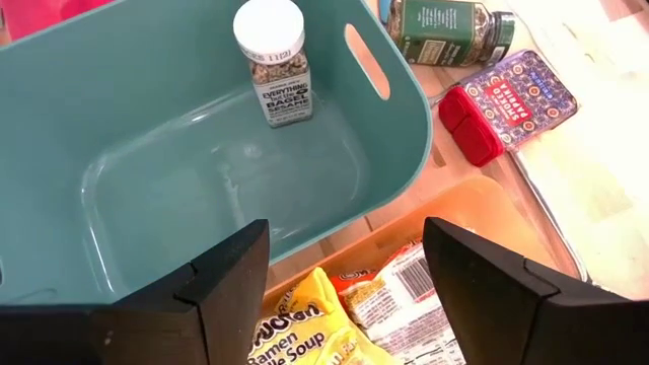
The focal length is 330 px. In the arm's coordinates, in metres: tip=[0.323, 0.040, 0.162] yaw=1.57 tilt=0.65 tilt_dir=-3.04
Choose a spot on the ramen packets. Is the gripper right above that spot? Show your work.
Ramen packets: pixel (342, 316)
Going straight down, the gripper lands at: (352, 261)
Offset right in the picture ≈ -0.008 m
Offset up in the picture ≈ -0.037 m
Picture right, in the arm's axes = (cos(yaw), sin(yaw)) = (cos(1.57), sin(1.57)) = (0.001, 1.000)
Picture up, in the arm's axes = (-sin(yaw), cos(yaw)) = (-1.000, 0.001)
Move = offset right * picture right + offset up * picture up = -0.008 * (0.001, 1.000) + (-0.037) * (-1.000, 0.001) = (0.037, -0.008) m
Target = tip + move = (0.323, 0.040) + (0.037, -0.008) = (0.360, 0.032) m
Length of the move = sqrt(0.037^2 + (-0.008)^2) = 0.038 m
Lined up (within 0.02 m)? 0.038 >= 0.02, so no
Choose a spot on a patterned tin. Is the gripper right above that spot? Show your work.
Patterned tin: pixel (517, 97)
Going straight down, the gripper lands at: (352, 261)
Offset right in the picture ≈ 0.135 m
Offset up in the picture ≈ 0.126 m
Picture right, in the arm's axes = (cos(yaw), sin(yaw)) = (cos(1.57), sin(1.57)) = (0.001, 1.000)
Picture up, in the arm's axes = (-sin(yaw), cos(yaw)) = (-1.000, 0.001)
Move = offset right * picture right + offset up * picture up = 0.135 * (0.001, 1.000) + 0.126 * (-1.000, 0.001) = (-0.126, 0.135) m
Target = tip + move = (0.323, 0.040) + (-0.126, 0.135) = (0.197, 0.175) m
Length of the move = sqrt((-0.126)^2 + 0.135^2) = 0.185 m
Lined up (within 0.02 m)? 0.185 >= 0.02, so no
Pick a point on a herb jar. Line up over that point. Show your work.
Herb jar: pixel (451, 30)
Going straight down, the gripper lands at: (352, 261)
Offset right in the picture ≈ 0.090 m
Offset up in the picture ≈ 0.191 m
Picture right, in the arm's axes = (cos(yaw), sin(yaw)) = (cos(1.57), sin(1.57)) = (0.001, 1.000)
Picture up, in the arm's axes = (-sin(yaw), cos(yaw)) = (-1.000, 0.001)
Move = offset right * picture right + offset up * picture up = 0.090 * (0.001, 1.000) + 0.191 * (-1.000, 0.001) = (-0.191, 0.090) m
Target = tip + move = (0.323, 0.040) + (-0.191, 0.090) = (0.132, 0.130) m
Length of the move = sqrt((-0.191)^2 + 0.090^2) = 0.211 m
Lined up to begin with (within 0.02 m)? 0.211 >= 0.02, so no
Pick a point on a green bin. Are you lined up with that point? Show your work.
Green bin: pixel (203, 172)
Going straight down, the gripper lands at: (352, 261)
Offset right in the picture ≈ -0.130 m
Offset up in the picture ≈ 0.077 m
Picture right, in the arm's axes = (cos(yaw), sin(yaw)) = (cos(1.57), sin(1.57)) = (0.001, 1.000)
Picture up, in the arm's axes = (-sin(yaw), cos(yaw)) = (-1.000, 0.001)
Move = offset right * picture right + offset up * picture up = -0.130 * (0.001, 1.000) + 0.077 * (-1.000, 0.001) = (-0.077, -0.130) m
Target = tip + move = (0.323, 0.040) + (-0.077, -0.130) = (0.246, -0.090) m
Length of the move = sqrt((-0.077)^2 + (-0.130)^2) = 0.151 m
Lined up (within 0.02 m)? 0.151 >= 0.02, so no
